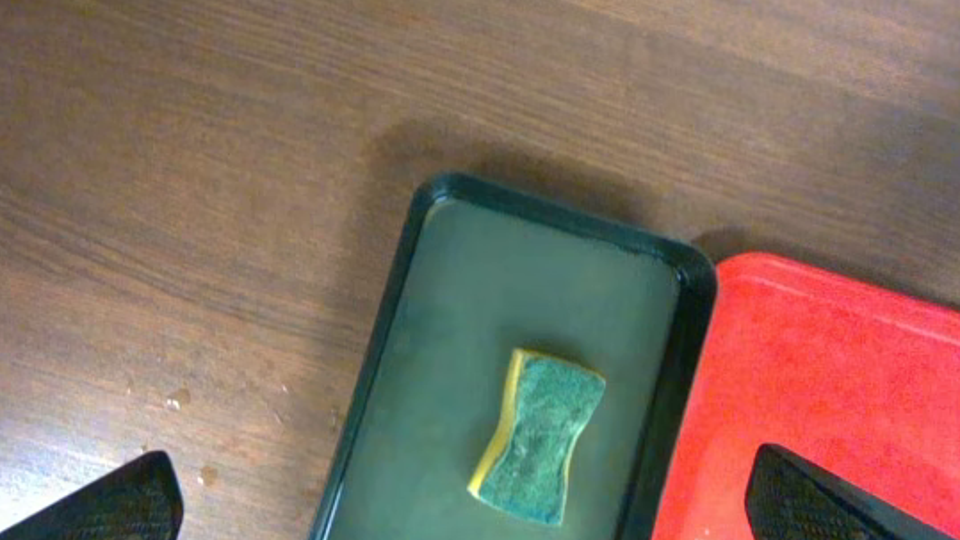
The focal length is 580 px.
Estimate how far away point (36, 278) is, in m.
0.357
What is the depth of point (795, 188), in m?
0.395
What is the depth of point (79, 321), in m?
0.357
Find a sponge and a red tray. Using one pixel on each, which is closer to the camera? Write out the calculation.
Sponge: at (551, 396), depth ≈ 34.4 cm
Red tray: at (855, 375), depth ≈ 38.2 cm
Comparison: 34.4 < 38.2
Answer: sponge
